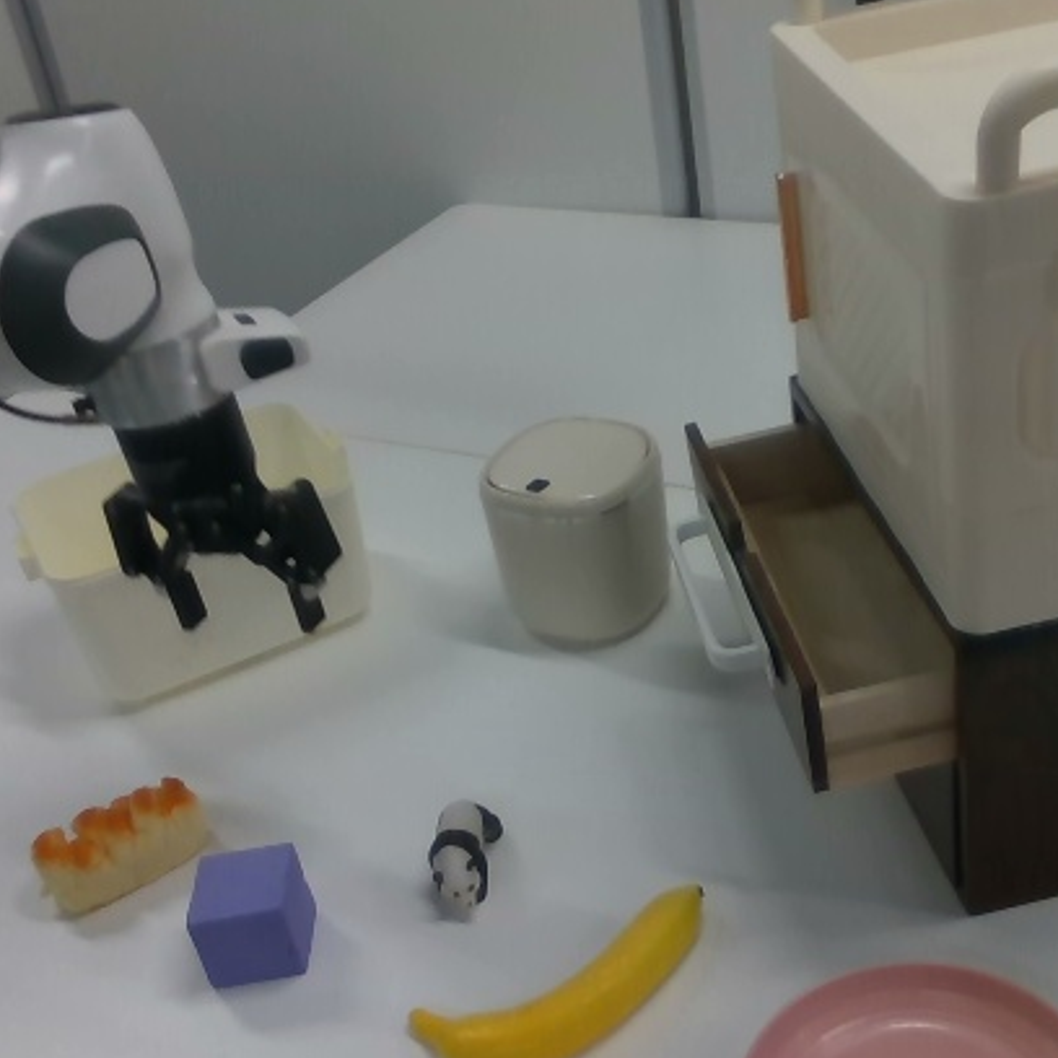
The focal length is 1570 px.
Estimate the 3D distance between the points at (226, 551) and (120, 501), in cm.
7.7
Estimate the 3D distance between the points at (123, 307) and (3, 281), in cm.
6.7
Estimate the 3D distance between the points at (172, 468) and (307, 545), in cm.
9.4
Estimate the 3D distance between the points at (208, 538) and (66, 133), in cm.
26.9
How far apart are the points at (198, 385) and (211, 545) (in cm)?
12.3
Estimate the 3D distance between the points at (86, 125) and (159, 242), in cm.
7.3
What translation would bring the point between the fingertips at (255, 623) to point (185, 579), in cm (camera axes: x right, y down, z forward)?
-4.7, -2.9, 0.0
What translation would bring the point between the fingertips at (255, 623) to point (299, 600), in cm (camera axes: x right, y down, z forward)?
3.8, -1.6, -3.9
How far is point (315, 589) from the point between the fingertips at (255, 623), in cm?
6.0
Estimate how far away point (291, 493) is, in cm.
97.2
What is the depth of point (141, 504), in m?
1.013
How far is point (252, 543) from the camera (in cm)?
98.9
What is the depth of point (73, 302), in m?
0.807
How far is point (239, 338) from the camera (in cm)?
93.5
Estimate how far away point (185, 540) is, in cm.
100.2
